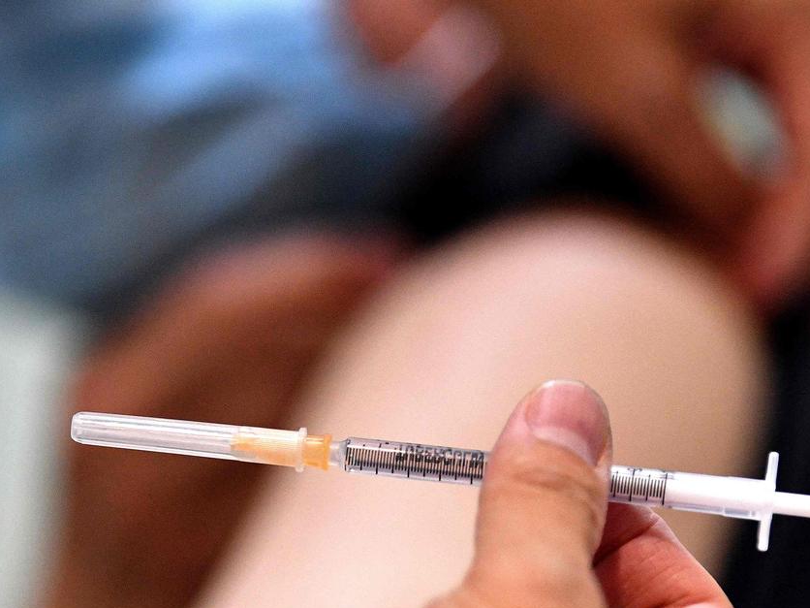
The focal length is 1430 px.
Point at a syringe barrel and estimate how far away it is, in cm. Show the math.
Position in the image: (618, 477)
Endpoints: (335, 451), (771, 499)
Span in pixels = sqrt((771 - 335)^2 + (499 - 451)^2) = 439 px
Actual span ≈ 7.6 cm
Distance from the camera = focal length * actual span / span in pixels = 1430 * 7.6 / 439 = 24.8 cm
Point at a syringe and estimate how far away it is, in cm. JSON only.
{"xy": [472, 472], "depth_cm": 25.1}
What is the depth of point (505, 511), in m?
0.216
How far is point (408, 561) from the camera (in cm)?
29.9
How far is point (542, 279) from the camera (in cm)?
35.3
